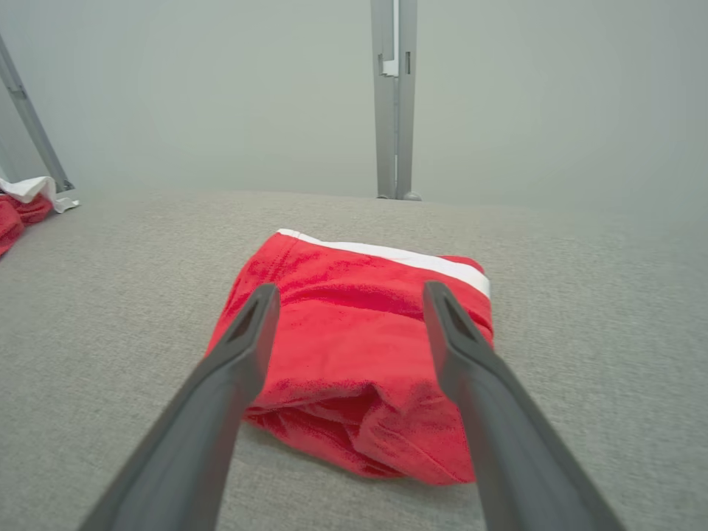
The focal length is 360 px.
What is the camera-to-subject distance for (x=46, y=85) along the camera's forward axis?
889 mm

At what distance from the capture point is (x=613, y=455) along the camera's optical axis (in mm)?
183

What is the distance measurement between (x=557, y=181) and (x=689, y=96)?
0.216m

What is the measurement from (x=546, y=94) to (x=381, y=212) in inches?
16.07

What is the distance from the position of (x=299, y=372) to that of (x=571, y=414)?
15.2 centimetres

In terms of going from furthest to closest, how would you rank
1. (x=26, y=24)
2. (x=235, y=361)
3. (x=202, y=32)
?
(x=26, y=24), (x=202, y=32), (x=235, y=361)

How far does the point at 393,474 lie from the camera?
0.174 metres

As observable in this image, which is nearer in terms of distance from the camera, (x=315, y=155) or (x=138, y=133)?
(x=315, y=155)

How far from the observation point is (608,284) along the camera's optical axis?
11.42 inches

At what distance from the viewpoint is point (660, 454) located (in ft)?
0.595

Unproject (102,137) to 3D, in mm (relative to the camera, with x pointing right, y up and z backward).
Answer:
(-683, 347, -931)

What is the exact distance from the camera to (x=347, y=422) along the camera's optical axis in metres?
0.166

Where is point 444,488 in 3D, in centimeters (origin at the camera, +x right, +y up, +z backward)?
(4.3, -10.8, -17.5)

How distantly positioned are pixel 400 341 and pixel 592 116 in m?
0.633

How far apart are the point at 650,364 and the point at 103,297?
41.2 centimetres

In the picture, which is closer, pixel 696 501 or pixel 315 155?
pixel 696 501

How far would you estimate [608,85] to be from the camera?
0.573 meters

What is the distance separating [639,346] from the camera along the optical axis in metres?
0.238

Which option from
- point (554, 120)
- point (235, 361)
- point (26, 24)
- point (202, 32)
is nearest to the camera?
point (235, 361)

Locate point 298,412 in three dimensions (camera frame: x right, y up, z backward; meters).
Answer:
(-0.028, -0.073, -0.177)

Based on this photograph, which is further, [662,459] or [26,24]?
[26,24]

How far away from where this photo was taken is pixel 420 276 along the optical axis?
23.7 centimetres

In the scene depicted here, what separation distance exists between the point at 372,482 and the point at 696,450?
0.166m
